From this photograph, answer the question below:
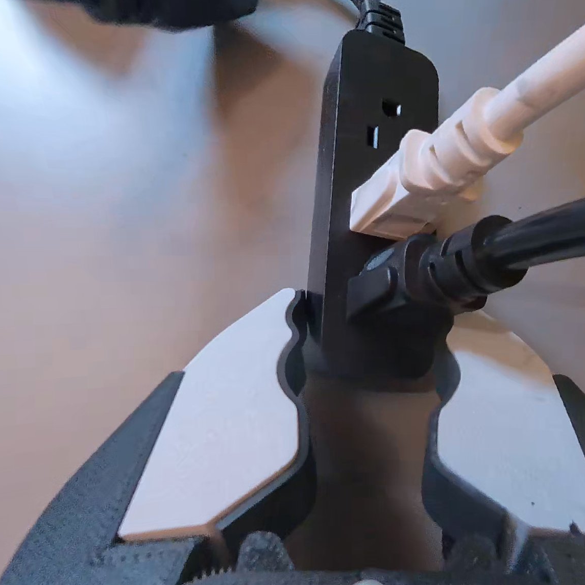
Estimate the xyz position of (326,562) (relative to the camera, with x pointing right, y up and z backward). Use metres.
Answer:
(0.012, -0.090, -0.129)

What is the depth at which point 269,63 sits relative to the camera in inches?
6.99

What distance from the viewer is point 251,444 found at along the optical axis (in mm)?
76

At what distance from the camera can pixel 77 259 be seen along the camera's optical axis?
0.16 metres

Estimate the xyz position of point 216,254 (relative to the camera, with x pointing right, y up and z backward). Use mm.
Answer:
(-25, 12, -157)

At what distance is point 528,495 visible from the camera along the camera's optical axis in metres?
0.06

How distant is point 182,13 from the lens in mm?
146

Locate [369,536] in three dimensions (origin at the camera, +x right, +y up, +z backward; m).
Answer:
(0.027, -0.084, -0.131)

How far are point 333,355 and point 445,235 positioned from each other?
0.07 m

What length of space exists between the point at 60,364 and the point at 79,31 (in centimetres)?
12.3

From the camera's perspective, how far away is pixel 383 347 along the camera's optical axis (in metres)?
0.12

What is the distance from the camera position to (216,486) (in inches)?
2.72

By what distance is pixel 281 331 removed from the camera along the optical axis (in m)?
0.11

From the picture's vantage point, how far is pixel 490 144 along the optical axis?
0.259ft
